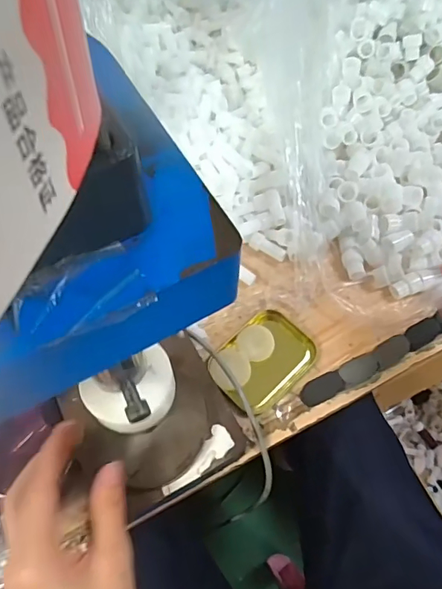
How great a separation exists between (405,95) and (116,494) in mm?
527

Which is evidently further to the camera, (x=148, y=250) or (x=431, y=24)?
(x=431, y=24)

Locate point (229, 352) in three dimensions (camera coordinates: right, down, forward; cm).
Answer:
(0.8, 5.5, 42.9)

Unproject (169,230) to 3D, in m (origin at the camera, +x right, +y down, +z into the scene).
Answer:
(-0.014, -0.017, 0.123)

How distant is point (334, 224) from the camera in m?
0.466

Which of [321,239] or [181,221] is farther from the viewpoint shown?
[321,239]

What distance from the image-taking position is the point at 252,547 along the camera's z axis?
2.978ft

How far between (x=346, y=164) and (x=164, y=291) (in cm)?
42.0

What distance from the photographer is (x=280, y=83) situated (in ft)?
1.639

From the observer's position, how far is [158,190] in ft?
0.426

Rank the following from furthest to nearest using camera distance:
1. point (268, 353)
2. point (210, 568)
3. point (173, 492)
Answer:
1. point (210, 568)
2. point (268, 353)
3. point (173, 492)

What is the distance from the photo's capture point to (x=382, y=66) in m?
0.525

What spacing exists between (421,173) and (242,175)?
18.9cm

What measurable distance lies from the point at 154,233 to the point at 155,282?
0.049ft

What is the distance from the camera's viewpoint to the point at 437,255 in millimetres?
453

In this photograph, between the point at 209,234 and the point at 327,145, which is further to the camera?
the point at 327,145

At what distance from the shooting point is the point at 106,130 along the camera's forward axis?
10.1 cm

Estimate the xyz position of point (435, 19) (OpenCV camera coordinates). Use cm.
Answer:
(25.7, -32.9, 53.8)

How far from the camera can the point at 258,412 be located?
404 millimetres

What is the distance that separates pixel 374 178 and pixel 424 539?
381mm

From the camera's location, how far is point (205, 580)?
505 mm

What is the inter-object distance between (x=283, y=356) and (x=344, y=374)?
0.059 meters

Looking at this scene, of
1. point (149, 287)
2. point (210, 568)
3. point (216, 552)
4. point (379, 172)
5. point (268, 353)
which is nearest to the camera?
point (149, 287)
